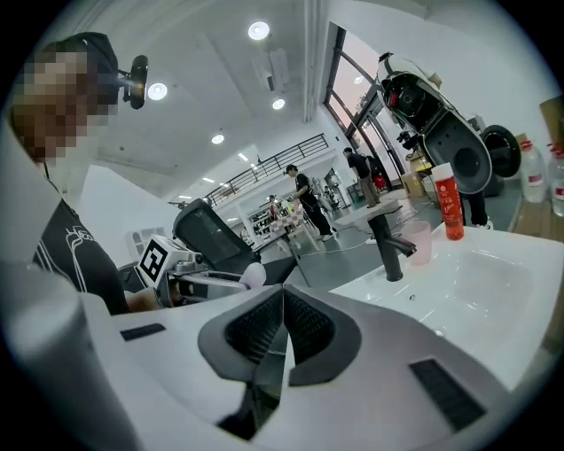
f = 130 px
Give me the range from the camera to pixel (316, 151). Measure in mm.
5920
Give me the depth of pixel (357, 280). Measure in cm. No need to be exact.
35
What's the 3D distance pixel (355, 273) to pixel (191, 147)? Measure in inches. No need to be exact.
301
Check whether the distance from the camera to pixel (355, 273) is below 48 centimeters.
no
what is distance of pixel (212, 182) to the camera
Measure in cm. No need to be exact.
676
